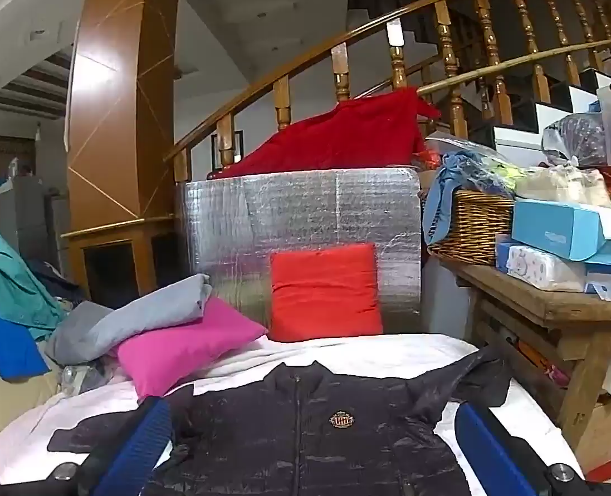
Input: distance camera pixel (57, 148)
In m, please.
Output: 4.27 m or so.
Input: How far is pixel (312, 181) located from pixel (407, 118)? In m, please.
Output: Approximately 0.47 m.
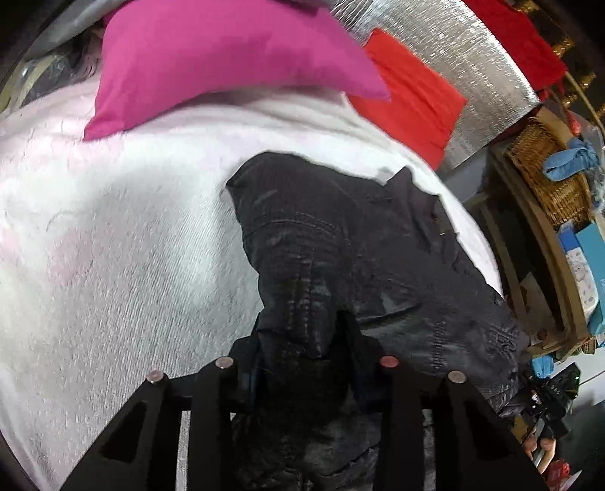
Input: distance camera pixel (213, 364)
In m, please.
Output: 0.08 m or so.
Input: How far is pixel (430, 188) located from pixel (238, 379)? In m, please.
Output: Approximately 0.53 m.
